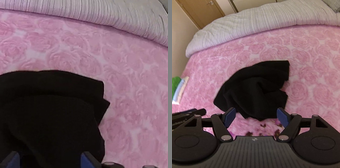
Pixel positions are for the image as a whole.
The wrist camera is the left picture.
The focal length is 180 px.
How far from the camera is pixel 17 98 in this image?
432mm

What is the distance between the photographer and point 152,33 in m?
1.043

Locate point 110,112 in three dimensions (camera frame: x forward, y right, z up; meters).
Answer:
(0.617, 0.091, -0.096)

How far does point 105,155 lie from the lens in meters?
0.503

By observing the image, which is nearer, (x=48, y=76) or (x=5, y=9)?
(x=48, y=76)

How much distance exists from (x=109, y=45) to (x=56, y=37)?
10.63 inches

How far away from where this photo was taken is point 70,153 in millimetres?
425

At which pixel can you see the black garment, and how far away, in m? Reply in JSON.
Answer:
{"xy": [34, 121], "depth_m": 0.406}

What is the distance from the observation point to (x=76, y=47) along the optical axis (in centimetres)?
78.1

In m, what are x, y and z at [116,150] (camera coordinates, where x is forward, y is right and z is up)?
(0.525, 0.105, -0.199)

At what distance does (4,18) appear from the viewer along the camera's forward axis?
75.2 cm

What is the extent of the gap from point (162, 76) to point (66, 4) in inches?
23.57

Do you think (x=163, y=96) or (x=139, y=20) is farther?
(x=139, y=20)

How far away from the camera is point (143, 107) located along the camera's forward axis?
69.3 centimetres

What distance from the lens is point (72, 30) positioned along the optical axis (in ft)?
2.795

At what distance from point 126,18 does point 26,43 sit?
1.916 ft

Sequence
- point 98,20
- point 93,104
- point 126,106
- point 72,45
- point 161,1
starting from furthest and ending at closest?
point 161,1, point 98,20, point 72,45, point 126,106, point 93,104

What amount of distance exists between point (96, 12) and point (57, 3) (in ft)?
0.683
